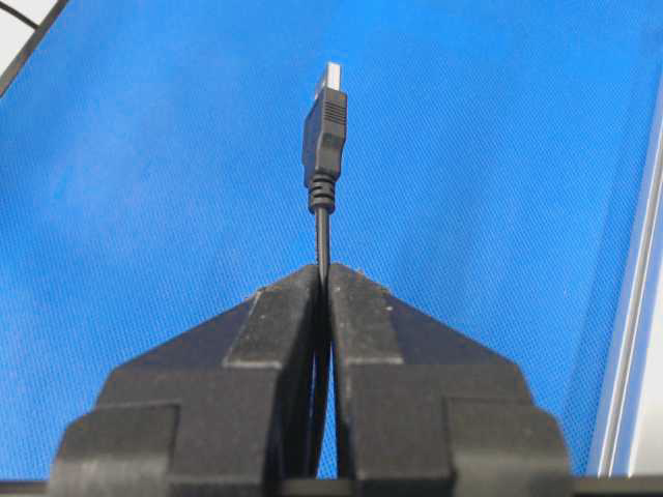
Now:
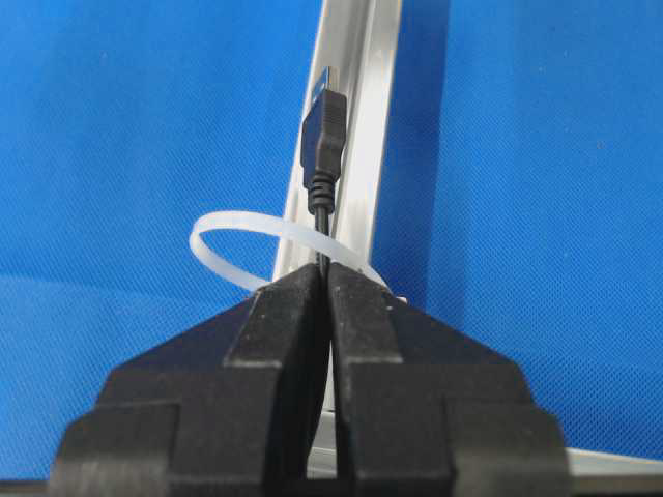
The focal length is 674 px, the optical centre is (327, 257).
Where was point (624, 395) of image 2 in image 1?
out of view
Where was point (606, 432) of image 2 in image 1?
out of view
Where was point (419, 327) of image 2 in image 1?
on the gripper
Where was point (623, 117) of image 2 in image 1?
out of view
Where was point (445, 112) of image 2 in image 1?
out of view
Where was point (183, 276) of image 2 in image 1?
out of view
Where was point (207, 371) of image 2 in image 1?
on the gripper
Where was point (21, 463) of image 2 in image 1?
out of view
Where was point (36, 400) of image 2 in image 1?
out of view
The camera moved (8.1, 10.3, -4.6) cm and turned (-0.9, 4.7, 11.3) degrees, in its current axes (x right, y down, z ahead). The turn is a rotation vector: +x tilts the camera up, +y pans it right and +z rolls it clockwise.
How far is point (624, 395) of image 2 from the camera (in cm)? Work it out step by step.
Same point in image 1: out of view, so can't triangulate
Depth by eye ≈ 22.8 cm
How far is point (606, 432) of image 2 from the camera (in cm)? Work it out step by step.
Same point in image 1: out of view, so can't triangulate
Depth by eye ≈ 22.2 cm
